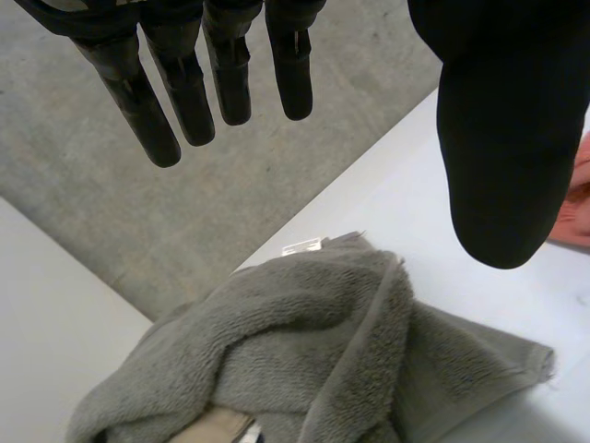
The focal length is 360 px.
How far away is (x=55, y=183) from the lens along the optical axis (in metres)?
0.605

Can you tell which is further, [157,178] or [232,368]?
[157,178]

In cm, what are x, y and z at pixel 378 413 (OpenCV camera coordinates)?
(4.6, 10.6, 20.1)

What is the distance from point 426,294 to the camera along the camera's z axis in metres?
0.292

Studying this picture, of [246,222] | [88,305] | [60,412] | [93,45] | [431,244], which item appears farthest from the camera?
[246,222]

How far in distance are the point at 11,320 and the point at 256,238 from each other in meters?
0.388

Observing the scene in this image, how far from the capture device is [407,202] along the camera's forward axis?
0.427m

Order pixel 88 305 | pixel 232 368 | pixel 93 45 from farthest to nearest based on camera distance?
pixel 88 305 → pixel 232 368 → pixel 93 45

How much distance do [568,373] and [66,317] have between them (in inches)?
23.47

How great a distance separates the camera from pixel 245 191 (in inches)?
26.55

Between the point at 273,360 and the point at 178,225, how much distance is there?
0.485m

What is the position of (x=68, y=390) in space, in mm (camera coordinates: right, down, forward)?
(-288, 210, 454)

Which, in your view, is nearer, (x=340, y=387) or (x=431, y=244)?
(x=340, y=387)

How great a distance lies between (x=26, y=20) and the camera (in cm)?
54.6

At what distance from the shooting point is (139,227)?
0.650m

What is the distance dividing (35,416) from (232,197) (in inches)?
16.44

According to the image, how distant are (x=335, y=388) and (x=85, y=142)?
591 mm

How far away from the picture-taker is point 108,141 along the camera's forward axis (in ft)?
1.991

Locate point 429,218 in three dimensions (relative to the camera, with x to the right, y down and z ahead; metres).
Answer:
(0.137, -0.007, 0.371)

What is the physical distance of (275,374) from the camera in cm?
22.6

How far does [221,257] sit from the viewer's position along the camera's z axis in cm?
69.4

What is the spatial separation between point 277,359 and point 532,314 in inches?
6.40

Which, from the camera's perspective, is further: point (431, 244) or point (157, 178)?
point (157, 178)
